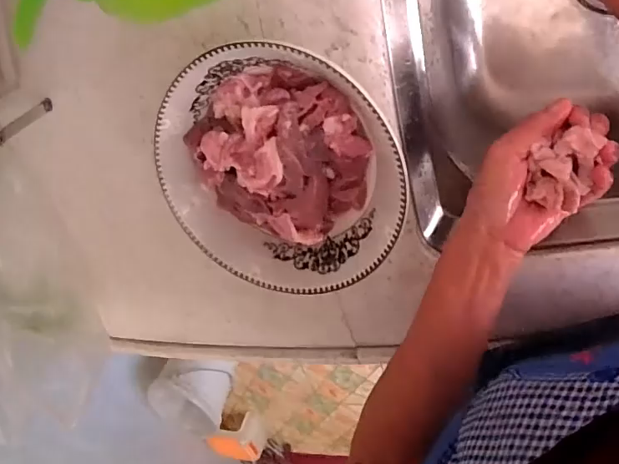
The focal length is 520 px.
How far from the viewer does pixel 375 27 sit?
312mm

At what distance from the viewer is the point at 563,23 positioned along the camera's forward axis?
1.483 feet

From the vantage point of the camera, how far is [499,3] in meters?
0.46

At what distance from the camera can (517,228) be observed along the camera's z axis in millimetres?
329

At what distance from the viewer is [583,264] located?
0.36 metres
